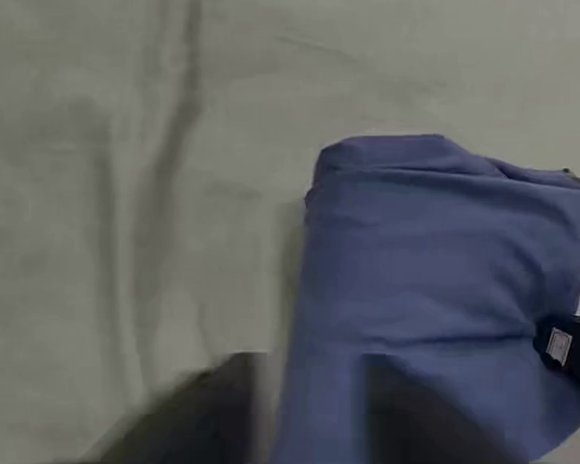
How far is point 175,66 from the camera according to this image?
0.23 m

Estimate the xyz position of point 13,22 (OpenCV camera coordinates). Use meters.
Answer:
(-0.174, -0.122, 0.203)

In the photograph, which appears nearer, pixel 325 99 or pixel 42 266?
pixel 42 266

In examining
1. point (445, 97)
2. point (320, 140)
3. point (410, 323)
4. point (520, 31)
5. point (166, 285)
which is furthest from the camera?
point (520, 31)

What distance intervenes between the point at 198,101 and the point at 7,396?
0.18 meters

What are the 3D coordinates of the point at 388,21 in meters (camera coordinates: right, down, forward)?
(0.084, -0.180, 0.326)

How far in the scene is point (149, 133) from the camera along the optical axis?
0.22 metres

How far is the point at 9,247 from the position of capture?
172 millimetres

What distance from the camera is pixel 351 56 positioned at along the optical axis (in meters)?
0.29

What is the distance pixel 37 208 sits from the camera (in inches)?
7.18

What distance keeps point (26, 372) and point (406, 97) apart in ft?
0.98

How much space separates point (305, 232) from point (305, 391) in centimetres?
8.4

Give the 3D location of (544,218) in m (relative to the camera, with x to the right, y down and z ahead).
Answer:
(0.152, -0.004, 0.223)

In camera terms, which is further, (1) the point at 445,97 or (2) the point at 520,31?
(2) the point at 520,31

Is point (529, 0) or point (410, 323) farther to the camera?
point (529, 0)

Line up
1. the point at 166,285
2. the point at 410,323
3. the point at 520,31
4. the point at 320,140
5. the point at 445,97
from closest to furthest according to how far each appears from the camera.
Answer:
the point at 410,323 < the point at 166,285 < the point at 320,140 < the point at 445,97 < the point at 520,31

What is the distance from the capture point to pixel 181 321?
193mm

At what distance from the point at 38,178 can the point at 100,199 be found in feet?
0.11

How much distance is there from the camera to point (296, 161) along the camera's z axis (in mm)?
244

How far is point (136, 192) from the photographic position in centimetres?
20.3

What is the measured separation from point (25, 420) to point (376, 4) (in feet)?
1.26

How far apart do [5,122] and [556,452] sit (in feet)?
1.35

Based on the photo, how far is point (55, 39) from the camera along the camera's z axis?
0.21 m
